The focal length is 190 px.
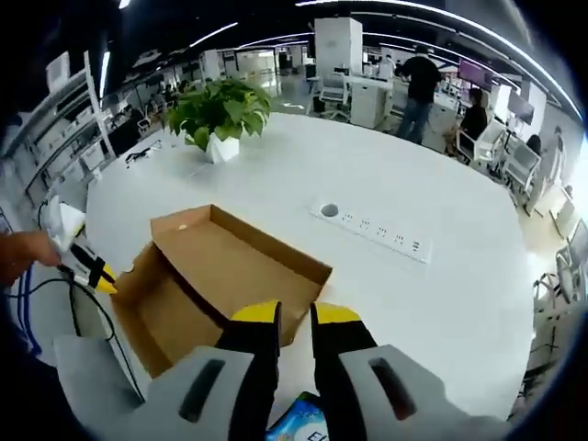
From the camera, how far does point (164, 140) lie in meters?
1.005

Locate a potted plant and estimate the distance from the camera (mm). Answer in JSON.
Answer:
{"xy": [219, 115], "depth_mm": 488}

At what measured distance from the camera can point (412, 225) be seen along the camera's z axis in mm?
392

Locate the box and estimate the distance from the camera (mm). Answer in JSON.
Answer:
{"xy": [211, 276], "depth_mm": 260}

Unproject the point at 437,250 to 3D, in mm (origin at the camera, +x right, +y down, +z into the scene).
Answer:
(315, 73, 336)

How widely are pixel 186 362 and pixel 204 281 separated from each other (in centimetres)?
22.5

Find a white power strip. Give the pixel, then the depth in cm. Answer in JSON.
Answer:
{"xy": [371, 225], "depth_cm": 40.3}

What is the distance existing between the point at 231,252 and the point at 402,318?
32.2cm

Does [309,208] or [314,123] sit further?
[314,123]

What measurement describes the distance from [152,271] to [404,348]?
484 millimetres

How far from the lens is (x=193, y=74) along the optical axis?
14.269ft

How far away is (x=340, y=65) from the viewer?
3.473 m

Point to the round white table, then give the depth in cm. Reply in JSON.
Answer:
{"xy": [441, 175], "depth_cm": 52.7}

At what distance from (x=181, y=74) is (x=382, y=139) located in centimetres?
684.3

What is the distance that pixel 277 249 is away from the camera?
334mm

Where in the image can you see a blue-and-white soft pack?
[303, 422]

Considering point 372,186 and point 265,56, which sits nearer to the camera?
point 372,186

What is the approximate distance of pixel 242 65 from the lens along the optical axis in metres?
4.447

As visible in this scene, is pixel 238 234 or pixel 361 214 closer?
pixel 238 234

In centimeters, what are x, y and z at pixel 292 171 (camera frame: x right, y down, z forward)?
(-0.6, -13.7, 56.7)

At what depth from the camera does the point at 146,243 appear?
40.5 centimetres

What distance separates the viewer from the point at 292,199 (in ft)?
1.571
